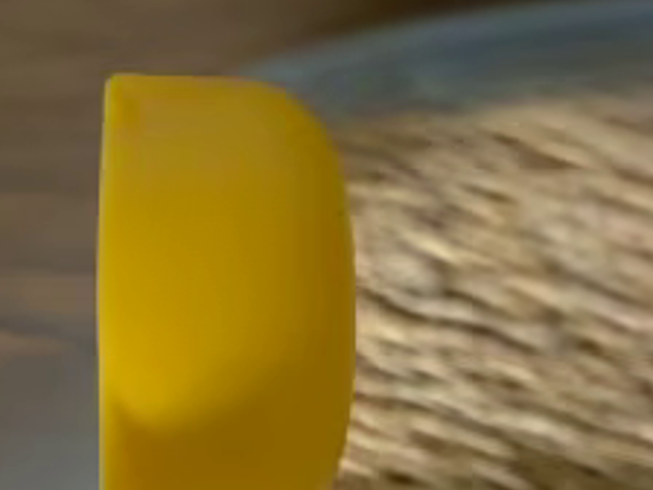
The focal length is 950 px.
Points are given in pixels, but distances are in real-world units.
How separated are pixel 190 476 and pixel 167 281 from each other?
0.067 feet

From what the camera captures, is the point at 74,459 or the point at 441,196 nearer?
the point at 441,196

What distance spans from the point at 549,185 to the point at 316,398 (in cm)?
11.8

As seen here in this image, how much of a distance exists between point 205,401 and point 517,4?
0.190 metres

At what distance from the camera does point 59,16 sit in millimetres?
284

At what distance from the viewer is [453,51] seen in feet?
0.645

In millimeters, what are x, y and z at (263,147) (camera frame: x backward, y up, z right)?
(-109, 11, -7)

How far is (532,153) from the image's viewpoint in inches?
8.28

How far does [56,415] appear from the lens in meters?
0.281

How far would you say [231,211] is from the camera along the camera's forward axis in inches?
4.08

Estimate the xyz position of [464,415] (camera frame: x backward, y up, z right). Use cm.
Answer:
(-21.0, -3.6, 2.8)

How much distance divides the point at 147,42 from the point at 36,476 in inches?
5.40

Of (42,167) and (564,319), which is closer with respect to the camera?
(564,319)

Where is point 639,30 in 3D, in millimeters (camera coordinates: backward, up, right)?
(-192, 38, 54)

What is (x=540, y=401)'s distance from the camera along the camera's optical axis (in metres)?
0.208

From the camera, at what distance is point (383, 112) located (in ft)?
0.693

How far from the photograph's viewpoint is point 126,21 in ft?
0.918

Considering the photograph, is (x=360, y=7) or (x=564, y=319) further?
(x=360, y=7)

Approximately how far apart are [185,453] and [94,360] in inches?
7.44

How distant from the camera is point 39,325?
0.283 meters

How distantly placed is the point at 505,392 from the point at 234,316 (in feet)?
0.391
